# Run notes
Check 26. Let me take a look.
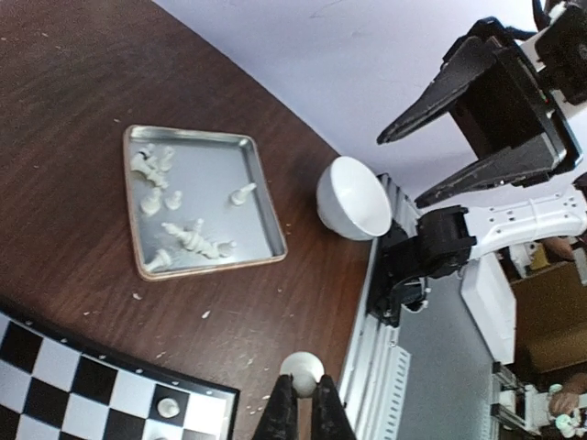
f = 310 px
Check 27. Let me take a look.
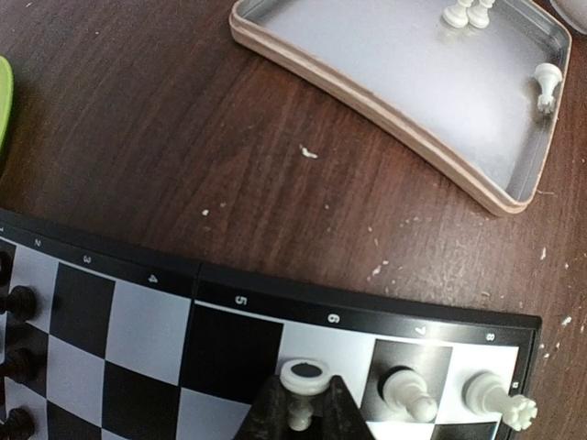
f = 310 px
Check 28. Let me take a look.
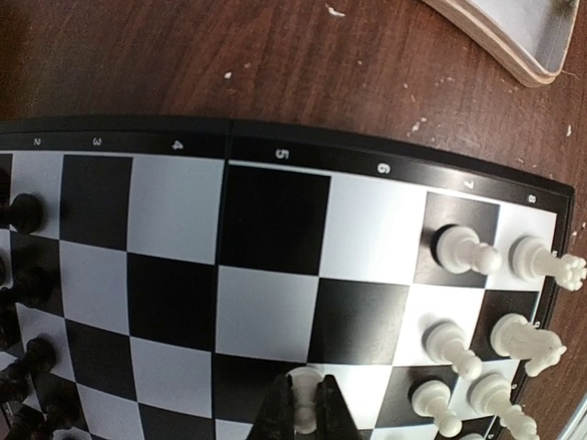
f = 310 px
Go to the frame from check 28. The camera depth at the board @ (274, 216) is 9.3 cm.
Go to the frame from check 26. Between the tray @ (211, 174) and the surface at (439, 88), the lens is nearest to the surface at (439, 88).
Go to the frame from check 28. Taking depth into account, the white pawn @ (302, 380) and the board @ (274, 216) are 5.4 cm apart.
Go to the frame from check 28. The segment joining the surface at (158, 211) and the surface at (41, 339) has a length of 8.5 cm.
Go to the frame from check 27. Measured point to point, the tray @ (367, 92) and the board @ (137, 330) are 12.9 cm apart.
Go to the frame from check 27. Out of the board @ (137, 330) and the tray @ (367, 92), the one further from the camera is the tray.
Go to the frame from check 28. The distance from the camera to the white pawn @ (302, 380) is 9.3 cm.
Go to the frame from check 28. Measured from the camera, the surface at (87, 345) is 9.6 cm away.
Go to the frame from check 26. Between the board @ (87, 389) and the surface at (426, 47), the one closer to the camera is the board @ (87, 389).
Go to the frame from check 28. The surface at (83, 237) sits 9.1 cm from the camera.
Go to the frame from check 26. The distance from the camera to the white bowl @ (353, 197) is 44.5 cm.
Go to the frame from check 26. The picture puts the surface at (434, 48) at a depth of 40.8 cm.
